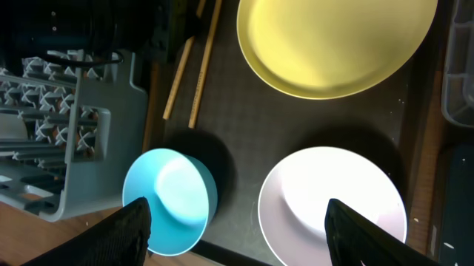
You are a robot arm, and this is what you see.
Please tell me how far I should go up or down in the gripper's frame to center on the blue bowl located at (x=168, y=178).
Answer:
4.6 in down
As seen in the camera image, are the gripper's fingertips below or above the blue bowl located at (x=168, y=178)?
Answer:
below
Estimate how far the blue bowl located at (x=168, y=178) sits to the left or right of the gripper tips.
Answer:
3.5 in to the left
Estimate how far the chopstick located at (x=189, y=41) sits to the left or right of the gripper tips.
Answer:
2.4 in to the left
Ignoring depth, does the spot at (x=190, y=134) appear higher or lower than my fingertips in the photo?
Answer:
higher
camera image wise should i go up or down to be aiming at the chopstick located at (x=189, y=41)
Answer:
up
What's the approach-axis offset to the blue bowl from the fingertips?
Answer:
7.5 in
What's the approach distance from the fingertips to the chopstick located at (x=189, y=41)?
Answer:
10.4 in
